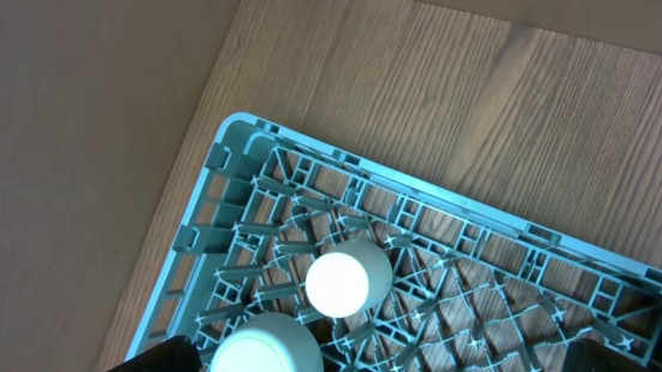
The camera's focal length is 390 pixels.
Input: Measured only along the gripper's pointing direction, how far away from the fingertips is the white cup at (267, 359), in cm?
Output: Around 21.6 cm to go.
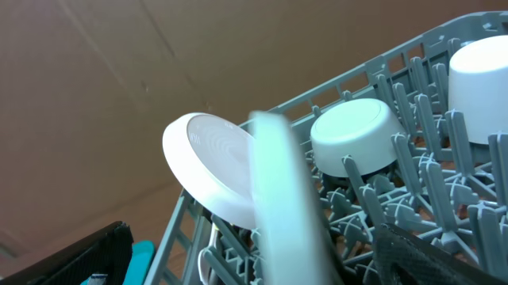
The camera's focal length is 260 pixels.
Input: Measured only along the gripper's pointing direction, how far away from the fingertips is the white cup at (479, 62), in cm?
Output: Around 16.6 cm to go.
